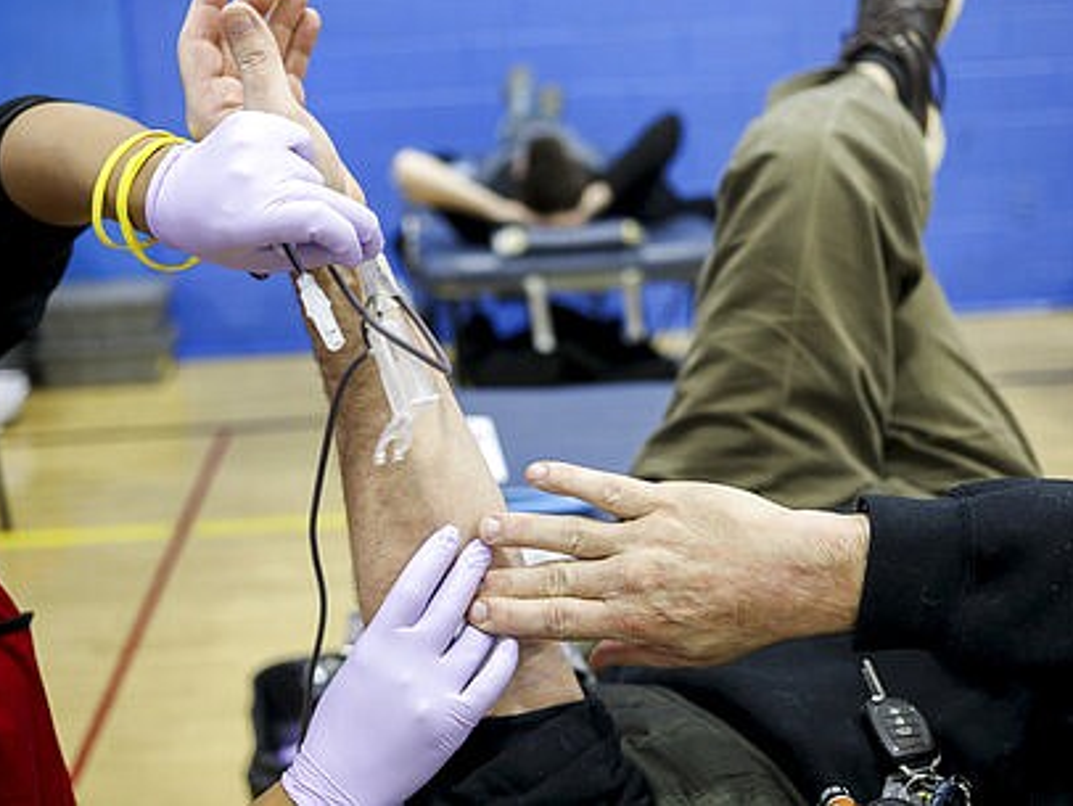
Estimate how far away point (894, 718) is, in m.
1.01
